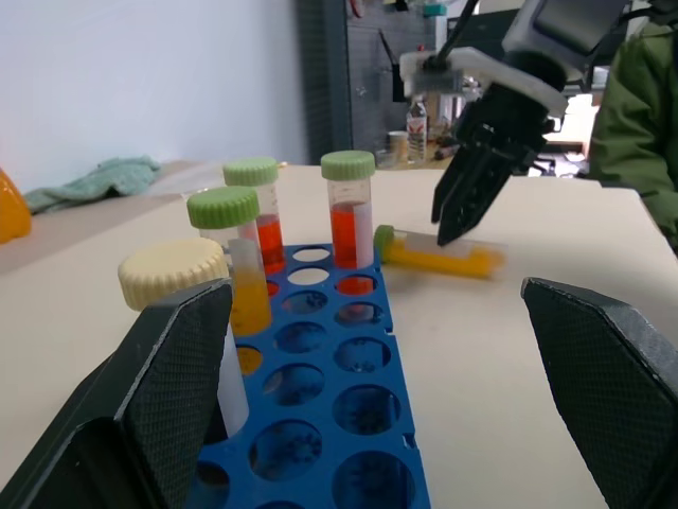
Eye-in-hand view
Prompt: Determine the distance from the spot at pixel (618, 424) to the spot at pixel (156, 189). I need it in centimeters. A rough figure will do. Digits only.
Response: 71

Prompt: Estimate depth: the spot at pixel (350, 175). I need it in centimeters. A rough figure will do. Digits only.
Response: 26

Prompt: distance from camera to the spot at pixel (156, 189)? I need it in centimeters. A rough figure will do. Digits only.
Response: 68

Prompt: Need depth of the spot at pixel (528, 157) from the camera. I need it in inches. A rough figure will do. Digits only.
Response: 11

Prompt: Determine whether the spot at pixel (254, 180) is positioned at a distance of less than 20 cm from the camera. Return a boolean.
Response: False

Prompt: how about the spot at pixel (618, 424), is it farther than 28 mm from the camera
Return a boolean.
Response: True

